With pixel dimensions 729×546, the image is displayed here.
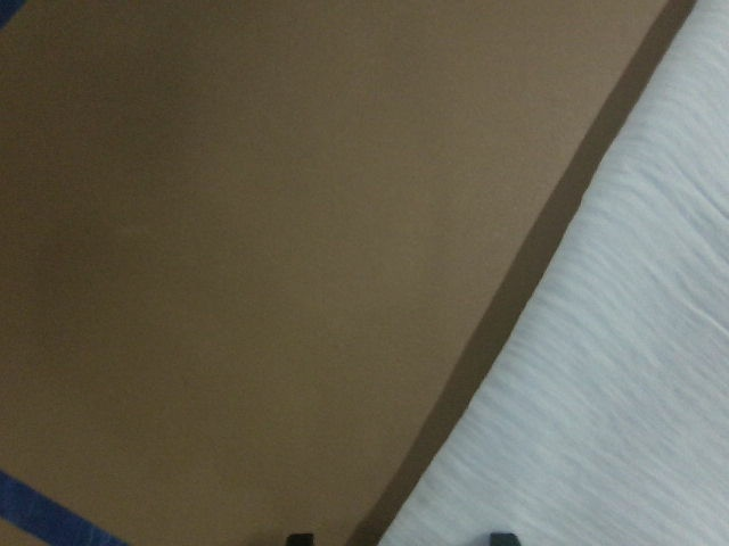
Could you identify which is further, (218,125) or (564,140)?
(564,140)

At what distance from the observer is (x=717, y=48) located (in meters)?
0.181

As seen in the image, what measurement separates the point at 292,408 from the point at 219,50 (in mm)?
109

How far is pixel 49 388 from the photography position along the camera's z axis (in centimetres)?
14.4

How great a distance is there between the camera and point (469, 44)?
0.573 ft

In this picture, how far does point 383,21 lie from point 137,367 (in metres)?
0.130

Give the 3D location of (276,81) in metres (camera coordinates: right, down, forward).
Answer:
(-0.027, -0.059, 0.161)

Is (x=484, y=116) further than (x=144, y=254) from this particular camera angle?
Yes

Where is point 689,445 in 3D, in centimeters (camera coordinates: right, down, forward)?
(10.7, 5.6, 17.3)

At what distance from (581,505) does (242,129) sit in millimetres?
155

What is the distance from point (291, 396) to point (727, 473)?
147 mm

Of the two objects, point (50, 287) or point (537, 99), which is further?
point (537, 99)

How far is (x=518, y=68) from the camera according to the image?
7.00 inches

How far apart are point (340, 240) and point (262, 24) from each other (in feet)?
0.230

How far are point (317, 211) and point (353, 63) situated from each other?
0.049 meters

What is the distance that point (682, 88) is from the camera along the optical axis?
0.587 feet

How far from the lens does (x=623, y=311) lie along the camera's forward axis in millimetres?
170

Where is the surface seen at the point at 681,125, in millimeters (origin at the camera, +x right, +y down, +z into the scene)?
(106, -50, 176)

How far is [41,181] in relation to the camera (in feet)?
0.480

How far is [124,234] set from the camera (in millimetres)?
150

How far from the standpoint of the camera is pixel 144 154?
152mm
